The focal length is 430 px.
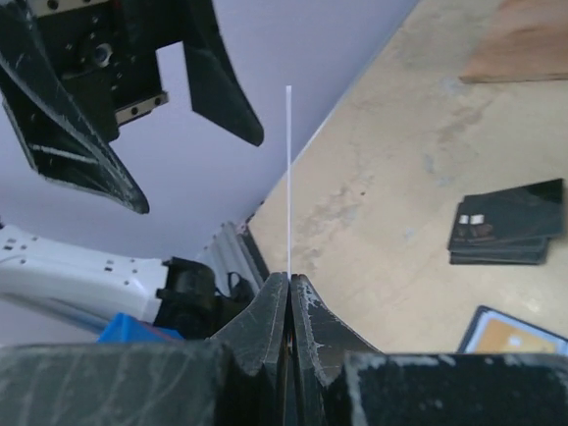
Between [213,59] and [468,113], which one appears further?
[468,113]

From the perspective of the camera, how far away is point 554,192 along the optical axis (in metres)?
0.344

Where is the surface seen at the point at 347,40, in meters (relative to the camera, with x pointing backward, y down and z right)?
(-0.778, -0.317, 0.118)

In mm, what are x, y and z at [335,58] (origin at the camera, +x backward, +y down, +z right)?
(-784, -286, 95)

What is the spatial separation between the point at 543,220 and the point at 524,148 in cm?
9.4

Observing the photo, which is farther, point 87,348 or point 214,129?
point 214,129

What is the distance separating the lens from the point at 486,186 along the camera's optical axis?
416 millimetres

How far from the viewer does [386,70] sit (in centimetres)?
67.6

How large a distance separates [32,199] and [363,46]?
643 millimetres

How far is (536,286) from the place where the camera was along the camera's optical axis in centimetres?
33.2

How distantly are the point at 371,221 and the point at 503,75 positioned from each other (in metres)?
0.220

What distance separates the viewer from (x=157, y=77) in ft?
0.993

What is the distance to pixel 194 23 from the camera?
0.902 ft

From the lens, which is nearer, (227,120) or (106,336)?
(227,120)

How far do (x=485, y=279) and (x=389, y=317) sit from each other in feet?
0.341

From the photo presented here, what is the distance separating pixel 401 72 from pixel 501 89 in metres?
0.200

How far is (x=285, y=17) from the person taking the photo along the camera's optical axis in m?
0.728

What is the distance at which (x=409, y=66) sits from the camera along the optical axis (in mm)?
627

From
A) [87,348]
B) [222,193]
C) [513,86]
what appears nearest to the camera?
[87,348]

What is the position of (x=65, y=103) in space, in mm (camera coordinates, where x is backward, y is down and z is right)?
(-225, -57, -114)

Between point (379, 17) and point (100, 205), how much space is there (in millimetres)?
611

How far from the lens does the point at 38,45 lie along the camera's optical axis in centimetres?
21.8

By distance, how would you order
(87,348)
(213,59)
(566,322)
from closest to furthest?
(87,348), (213,59), (566,322)
